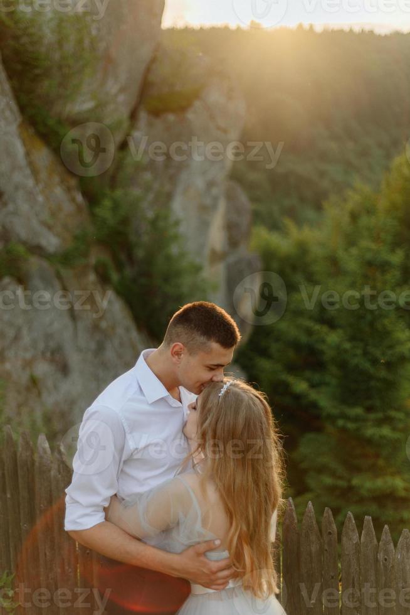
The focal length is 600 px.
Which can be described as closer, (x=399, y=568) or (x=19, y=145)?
(x=399, y=568)

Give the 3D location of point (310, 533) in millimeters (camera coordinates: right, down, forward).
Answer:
(616, 1321, 3545)

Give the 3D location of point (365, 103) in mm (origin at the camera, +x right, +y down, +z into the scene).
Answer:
(11575, -14644, 43531)

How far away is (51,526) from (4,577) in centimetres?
82

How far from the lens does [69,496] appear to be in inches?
105

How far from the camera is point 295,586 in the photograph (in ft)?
12.0

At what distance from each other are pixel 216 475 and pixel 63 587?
2182 mm

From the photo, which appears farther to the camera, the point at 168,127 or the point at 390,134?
the point at 390,134

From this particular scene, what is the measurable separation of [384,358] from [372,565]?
21.1ft

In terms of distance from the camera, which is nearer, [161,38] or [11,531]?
[11,531]

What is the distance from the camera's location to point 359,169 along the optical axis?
4200 cm

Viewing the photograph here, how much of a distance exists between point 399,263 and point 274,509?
8.61 meters

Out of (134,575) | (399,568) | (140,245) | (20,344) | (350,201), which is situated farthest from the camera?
(350,201)

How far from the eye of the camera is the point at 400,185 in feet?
42.9

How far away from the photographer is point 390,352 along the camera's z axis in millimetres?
9547

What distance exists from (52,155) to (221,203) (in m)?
7.12

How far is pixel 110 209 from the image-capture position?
10.4 metres

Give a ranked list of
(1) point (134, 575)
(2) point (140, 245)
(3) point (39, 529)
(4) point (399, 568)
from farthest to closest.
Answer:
(2) point (140, 245) → (3) point (39, 529) → (4) point (399, 568) → (1) point (134, 575)

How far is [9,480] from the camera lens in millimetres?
4430

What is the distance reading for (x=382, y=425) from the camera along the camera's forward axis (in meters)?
9.59

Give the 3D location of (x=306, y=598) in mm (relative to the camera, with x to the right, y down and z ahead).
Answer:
(611, 1753, 3648)

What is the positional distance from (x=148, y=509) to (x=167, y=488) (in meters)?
0.12

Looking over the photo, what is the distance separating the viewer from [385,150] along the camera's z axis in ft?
141
